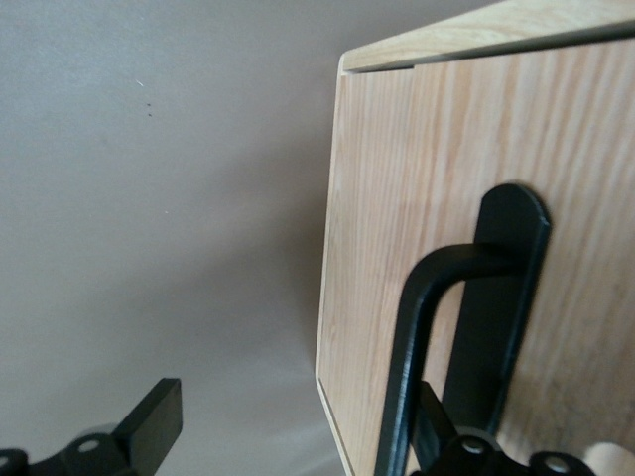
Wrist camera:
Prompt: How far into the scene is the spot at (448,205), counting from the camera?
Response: 6.2 in

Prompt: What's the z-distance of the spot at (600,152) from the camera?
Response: 3.6 in

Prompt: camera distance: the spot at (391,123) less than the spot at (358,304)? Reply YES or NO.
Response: YES

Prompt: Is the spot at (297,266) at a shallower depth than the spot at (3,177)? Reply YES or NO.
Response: NO

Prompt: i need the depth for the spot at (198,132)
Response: 12.3 in

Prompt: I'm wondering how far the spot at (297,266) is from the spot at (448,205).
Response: 9.4 in

